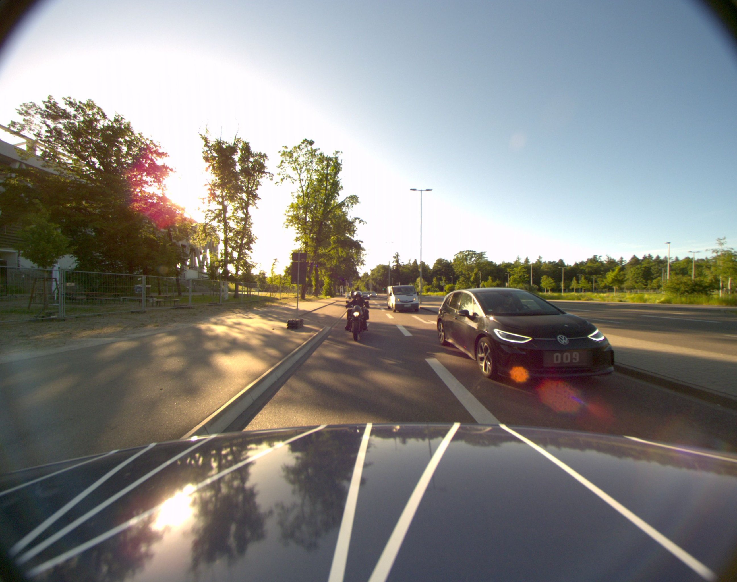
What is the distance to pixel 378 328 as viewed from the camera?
1159cm

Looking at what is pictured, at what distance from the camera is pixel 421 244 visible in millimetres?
27500

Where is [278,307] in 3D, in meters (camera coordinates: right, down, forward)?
(-7.55, 1.15, 21.30)

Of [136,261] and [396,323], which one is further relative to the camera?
[136,261]

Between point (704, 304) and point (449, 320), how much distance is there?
26.8m

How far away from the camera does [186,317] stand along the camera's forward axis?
13.1m

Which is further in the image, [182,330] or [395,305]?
[395,305]

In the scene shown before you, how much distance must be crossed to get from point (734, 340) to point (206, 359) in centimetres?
1432

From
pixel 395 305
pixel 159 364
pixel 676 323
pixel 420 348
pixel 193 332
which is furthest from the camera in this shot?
pixel 395 305

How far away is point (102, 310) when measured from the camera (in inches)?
612

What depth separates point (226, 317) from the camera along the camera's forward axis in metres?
14.0

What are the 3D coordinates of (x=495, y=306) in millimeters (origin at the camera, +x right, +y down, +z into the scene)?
(3009, 310, 6218)

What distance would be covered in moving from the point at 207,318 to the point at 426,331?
429 inches

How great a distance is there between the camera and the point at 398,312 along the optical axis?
1891cm

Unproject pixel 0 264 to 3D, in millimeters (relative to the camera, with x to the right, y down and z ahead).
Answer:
(-26229, -2101, 18385)

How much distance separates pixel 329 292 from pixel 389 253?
52.2 feet

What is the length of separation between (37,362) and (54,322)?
6.48 m

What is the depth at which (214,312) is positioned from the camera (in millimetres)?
16019

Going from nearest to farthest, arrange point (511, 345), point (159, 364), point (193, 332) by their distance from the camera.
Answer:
point (511, 345) < point (159, 364) < point (193, 332)

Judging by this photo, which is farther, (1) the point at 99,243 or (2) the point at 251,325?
(1) the point at 99,243

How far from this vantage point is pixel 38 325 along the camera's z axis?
31.2 ft

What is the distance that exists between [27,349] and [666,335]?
18112 mm

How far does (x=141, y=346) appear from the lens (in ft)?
23.0
